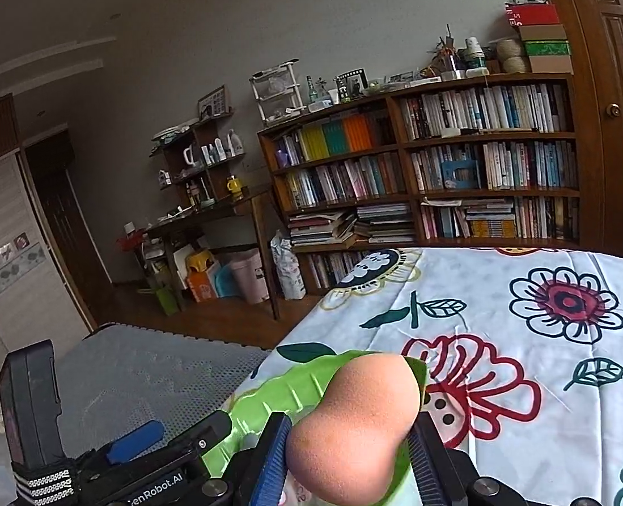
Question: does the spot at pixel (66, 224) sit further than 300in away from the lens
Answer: no

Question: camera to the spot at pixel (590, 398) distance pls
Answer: 8.1in

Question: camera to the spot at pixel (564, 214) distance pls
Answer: 49.5in

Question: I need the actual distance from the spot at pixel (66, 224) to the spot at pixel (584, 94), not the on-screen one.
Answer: 222.8in

